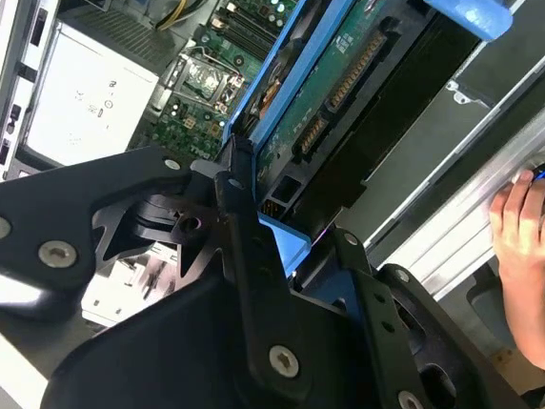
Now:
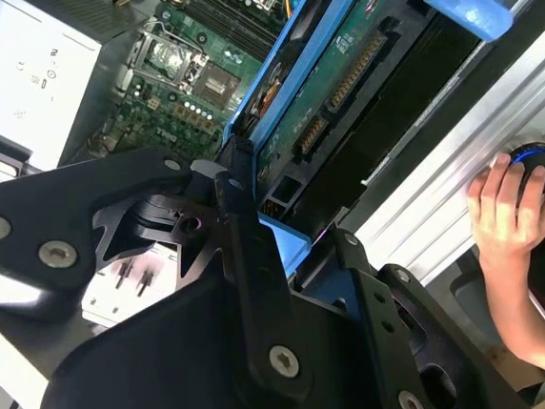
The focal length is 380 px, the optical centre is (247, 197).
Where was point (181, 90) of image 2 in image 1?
[216, 109]
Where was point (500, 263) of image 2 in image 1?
[520, 275]
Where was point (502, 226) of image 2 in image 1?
[525, 240]
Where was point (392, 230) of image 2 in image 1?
[414, 242]
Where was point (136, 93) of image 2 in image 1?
[173, 113]
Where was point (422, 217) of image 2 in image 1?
[444, 230]
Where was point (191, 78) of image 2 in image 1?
[227, 99]
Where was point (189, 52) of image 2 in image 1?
[226, 75]
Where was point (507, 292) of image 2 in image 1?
[525, 302]
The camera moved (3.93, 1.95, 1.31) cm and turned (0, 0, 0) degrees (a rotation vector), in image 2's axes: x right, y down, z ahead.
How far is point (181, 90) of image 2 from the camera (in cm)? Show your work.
Same point in image 1: (216, 109)
Lens distortion: small
Corrected for the turn = (216, 109) rotated by (0, 0, 0) degrees = (216, 109)
Shift in x = 216 - 181 = 35 px
Pixels from centre = 216 - 247 = -31 px
Depth = (focal length * move right - pixels from centre * move ahead) / shift = (380 * 3.93 - (-31) * 1.31) / 35 = (1493.4 - (-40.61)) / 35 = 1534.01 / 35 = 43.8 cm
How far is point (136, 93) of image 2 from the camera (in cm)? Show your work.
Same point in image 1: (173, 113)
Lens distortion: small
Corrected for the turn = (173, 113) rotated by (0, 0, 0) degrees = (173, 113)
Shift in x = 173 - 136 = 37 px
Pixels from centre = 173 - 247 = -74 px
Depth = (focal length * move right - pixels from centre * move ahead) / shift = (380 * 3.93 - (-74) * 1.31) / 37 = (1493.4 - (-96.94)) / 37 = 1590.34 / 37 = 43.0 cm
